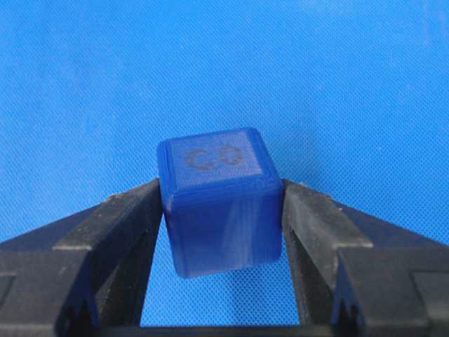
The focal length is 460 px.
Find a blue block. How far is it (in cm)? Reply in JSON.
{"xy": [222, 187], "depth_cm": 13.3}
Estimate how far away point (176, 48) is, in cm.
23.0
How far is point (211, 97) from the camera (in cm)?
22.3
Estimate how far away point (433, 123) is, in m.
0.22
